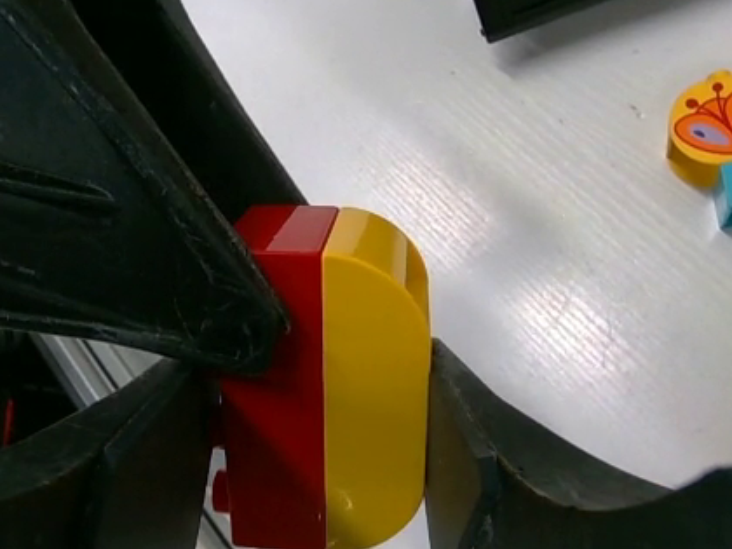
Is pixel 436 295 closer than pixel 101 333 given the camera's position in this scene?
No

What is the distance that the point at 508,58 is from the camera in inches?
14.09

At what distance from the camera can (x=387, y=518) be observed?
0.131 m

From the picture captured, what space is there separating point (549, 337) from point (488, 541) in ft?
0.825

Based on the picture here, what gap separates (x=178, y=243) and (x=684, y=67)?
0.297 metres

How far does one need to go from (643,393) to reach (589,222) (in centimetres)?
8.1

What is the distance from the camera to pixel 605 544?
0.151 feet

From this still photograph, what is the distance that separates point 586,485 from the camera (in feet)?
0.240

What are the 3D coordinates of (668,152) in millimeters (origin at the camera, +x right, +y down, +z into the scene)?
(137, -55, 313)

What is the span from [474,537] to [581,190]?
271mm

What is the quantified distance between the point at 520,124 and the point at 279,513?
0.266m

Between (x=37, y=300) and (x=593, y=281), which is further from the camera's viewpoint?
(x=593, y=281)

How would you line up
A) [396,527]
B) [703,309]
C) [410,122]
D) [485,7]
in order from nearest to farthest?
[396,527]
[703,309]
[485,7]
[410,122]

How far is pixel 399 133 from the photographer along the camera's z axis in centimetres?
37.1

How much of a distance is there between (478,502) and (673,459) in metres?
0.246

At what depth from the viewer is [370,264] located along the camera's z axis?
116 mm

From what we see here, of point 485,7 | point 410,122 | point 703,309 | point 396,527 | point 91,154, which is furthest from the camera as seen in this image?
point 410,122

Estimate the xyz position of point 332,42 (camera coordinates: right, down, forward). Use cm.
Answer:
(-2.0, -13.6, 40.0)

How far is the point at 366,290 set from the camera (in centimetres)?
11.7

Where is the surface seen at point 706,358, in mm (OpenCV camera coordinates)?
(145, 36, 296)

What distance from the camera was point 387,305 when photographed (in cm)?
11.8

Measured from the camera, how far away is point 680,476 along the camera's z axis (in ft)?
0.950

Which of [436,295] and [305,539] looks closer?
[305,539]
